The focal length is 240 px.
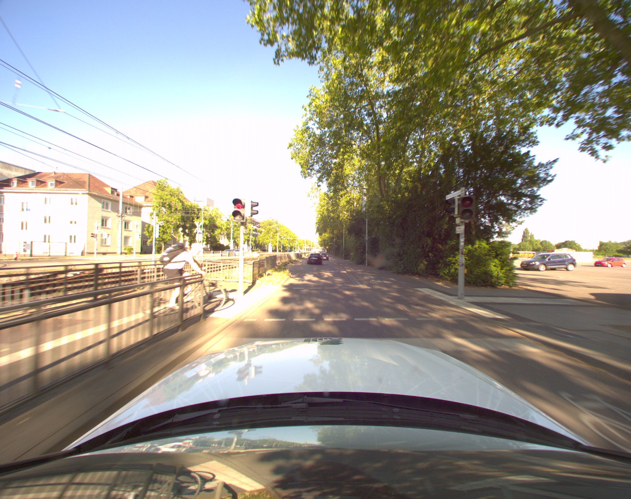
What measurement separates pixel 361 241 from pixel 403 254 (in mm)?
13289

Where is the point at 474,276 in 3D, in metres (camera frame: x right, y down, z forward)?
(6.81, 1.22, 10.44)

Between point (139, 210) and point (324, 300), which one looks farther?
point (139, 210)

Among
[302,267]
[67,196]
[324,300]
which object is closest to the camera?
[324,300]

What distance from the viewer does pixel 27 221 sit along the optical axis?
123 ft

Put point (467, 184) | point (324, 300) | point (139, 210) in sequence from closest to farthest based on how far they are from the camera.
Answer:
point (324, 300)
point (467, 184)
point (139, 210)

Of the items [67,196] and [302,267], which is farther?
[67,196]

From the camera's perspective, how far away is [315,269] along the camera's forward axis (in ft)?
68.5

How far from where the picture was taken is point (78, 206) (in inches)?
1473

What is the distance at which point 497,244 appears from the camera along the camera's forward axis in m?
11.0

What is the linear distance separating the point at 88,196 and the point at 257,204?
4616cm

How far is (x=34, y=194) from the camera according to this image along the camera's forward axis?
123 ft

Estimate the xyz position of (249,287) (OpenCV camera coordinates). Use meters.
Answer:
(-2.89, 1.61, 9.72)

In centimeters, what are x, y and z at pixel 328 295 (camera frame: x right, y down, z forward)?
(29, 164, 838)

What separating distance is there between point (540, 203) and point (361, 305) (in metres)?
8.32

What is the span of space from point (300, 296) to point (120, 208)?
1775 inches

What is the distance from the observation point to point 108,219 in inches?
1626

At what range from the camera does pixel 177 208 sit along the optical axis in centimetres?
5114

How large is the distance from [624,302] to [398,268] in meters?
8.82

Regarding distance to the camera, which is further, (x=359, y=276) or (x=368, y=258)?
(x=368, y=258)

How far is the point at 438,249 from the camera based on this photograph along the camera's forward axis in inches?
502

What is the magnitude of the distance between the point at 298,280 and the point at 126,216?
159 ft

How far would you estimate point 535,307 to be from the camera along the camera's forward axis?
21.2 feet
